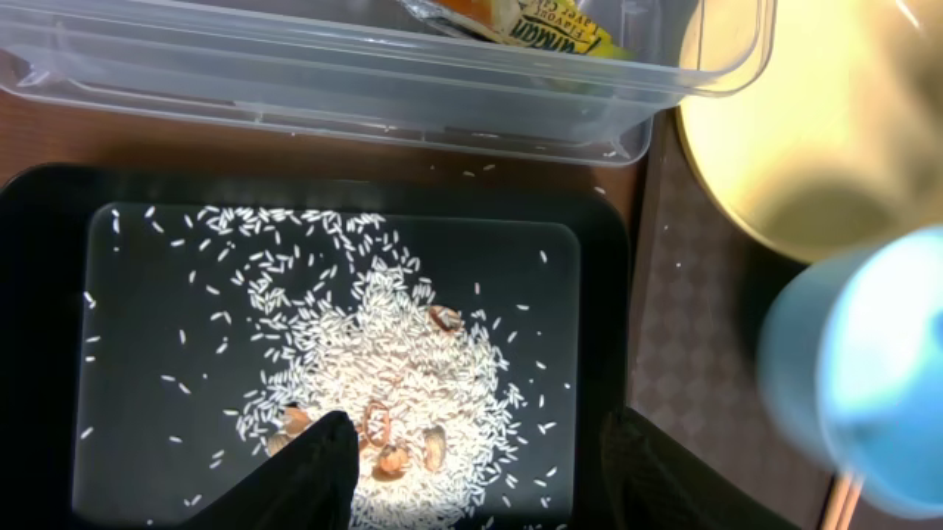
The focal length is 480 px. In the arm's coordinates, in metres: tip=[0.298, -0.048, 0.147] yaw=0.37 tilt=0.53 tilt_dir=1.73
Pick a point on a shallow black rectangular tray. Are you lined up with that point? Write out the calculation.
Shallow black rectangular tray: at (53, 198)
Going straight down, the gripper lands at: (436, 348)
Offset right in the image ~ -0.170 m
Offset up in the image ~ 0.067 m
Image right, in the arm's axes = (cos(yaw), sin(yaw)) = (cos(0.37), sin(0.37)) = (0.932, 0.362)
Image up, in the arm's axes = (-sin(yaw), cos(yaw)) = (-0.362, 0.932)
Move = offset right * image right + offset up * image up = -0.170 * (0.932, 0.362) + 0.067 * (-0.362, 0.932) = (-0.183, 0.001) m
Target = tip + move = (0.298, -0.048) + (-0.183, 0.001) = (0.115, -0.047) m
Distance to move = sqrt((-0.183)**2 + 0.001**2) = 0.183 m
Lined up (within 0.02 m)? 0.183 >= 0.02, so no
